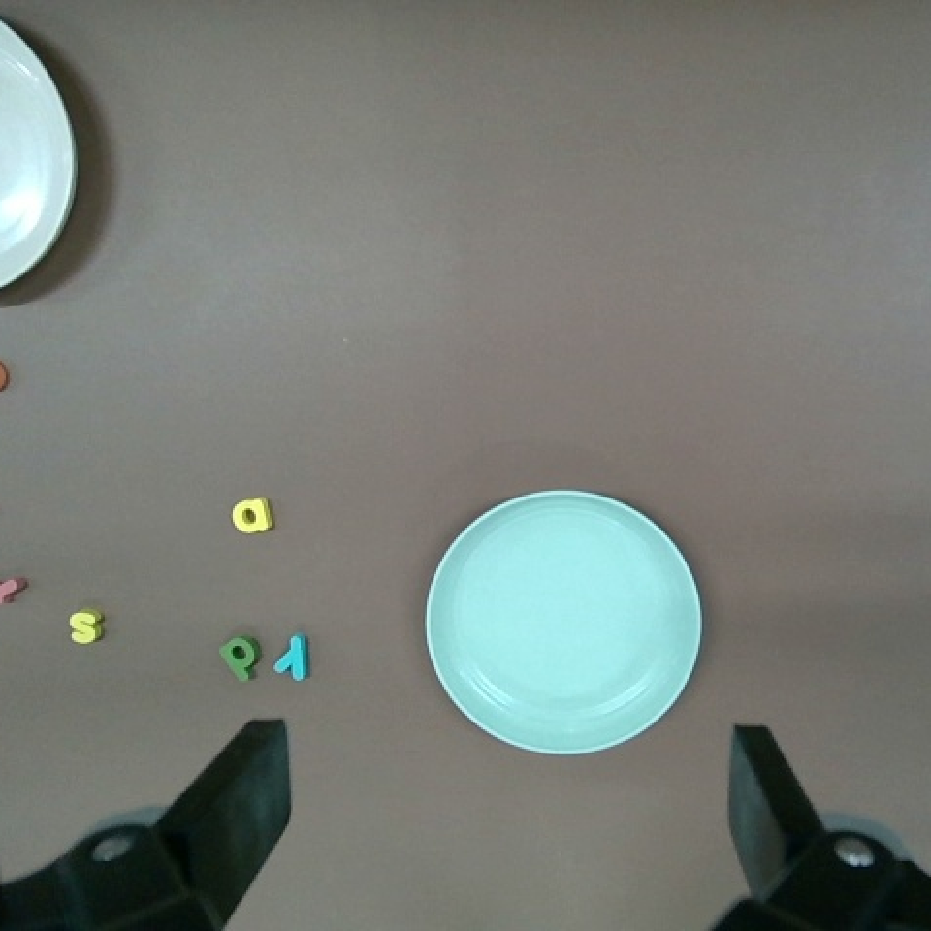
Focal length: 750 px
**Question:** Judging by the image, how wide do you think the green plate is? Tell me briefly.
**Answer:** 20.0 centimeters, roughly.

